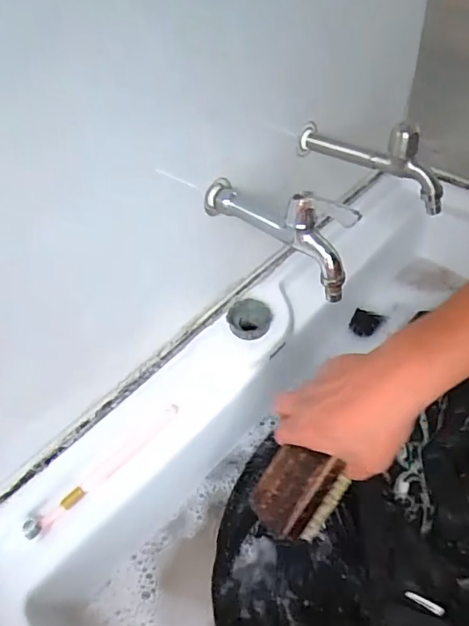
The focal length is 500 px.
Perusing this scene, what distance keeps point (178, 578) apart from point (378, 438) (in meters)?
0.293

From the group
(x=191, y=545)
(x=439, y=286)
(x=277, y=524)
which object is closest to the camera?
(x=277, y=524)

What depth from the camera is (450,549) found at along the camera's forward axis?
518 millimetres

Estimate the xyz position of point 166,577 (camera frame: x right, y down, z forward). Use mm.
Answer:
(-73, 282, 535)

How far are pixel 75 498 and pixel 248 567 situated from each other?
0.632ft

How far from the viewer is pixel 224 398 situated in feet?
1.880

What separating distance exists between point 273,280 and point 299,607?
1.228 ft

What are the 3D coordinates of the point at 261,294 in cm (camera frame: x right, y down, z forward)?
(3.4, -2.4, 63.1)

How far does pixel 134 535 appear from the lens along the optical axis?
56.8cm

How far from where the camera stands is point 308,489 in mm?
423

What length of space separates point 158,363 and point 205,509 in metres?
0.177

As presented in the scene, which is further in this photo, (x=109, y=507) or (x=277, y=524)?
(x=109, y=507)

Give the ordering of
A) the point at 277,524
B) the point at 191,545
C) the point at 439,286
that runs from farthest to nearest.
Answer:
1. the point at 439,286
2. the point at 191,545
3. the point at 277,524

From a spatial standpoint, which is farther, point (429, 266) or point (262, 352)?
point (429, 266)

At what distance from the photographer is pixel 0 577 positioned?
45.1cm

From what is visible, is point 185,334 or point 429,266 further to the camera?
point 429,266

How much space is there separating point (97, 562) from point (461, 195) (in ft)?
2.253

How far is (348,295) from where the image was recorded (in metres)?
0.746

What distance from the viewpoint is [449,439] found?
1.919 ft

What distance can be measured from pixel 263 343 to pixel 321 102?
1291 mm

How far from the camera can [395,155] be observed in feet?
1.674

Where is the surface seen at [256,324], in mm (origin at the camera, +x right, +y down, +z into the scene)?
(27, 15, 618)

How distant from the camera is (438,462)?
1.860ft
